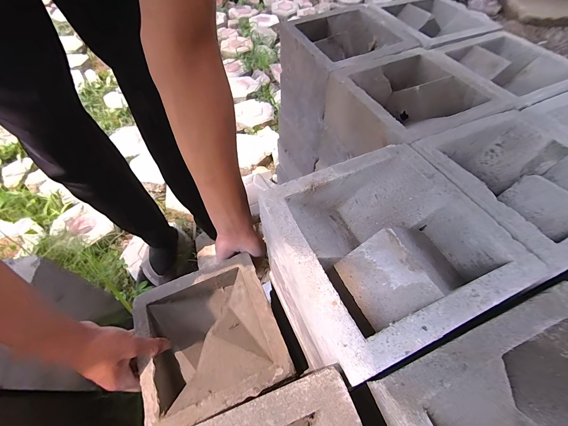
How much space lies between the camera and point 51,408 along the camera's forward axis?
1.636 ft

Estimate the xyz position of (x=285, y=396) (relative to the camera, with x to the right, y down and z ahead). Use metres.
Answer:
(0.001, 0.133, 0.196)

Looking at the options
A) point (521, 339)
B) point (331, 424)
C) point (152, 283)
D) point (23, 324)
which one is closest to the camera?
point (331, 424)

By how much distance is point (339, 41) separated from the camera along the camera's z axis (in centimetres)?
51.5

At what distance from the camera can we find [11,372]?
0.40m

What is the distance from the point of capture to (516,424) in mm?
216

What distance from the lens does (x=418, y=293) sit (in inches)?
9.34

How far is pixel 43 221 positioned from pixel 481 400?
1.20 m

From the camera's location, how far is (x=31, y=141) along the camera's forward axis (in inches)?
15.94

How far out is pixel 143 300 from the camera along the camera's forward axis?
16.95 inches

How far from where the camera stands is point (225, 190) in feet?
1.28

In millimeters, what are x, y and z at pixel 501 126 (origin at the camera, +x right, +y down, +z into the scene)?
(318, -126, 395)

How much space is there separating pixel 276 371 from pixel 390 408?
0.676 ft

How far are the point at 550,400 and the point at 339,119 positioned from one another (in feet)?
1.40

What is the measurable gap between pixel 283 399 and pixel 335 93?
1.442ft

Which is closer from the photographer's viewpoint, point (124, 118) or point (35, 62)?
point (35, 62)

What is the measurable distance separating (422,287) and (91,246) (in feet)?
3.06

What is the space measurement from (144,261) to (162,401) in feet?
1.69

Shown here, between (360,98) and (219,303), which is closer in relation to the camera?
(360,98)

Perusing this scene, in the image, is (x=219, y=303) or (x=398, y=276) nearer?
(x=398, y=276)

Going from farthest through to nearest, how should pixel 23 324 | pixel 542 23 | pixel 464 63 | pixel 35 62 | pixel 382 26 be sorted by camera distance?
pixel 542 23, pixel 382 26, pixel 464 63, pixel 35 62, pixel 23 324

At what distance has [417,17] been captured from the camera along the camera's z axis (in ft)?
1.91

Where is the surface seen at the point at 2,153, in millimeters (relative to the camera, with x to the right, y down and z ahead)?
(-1139, -241, 1095)
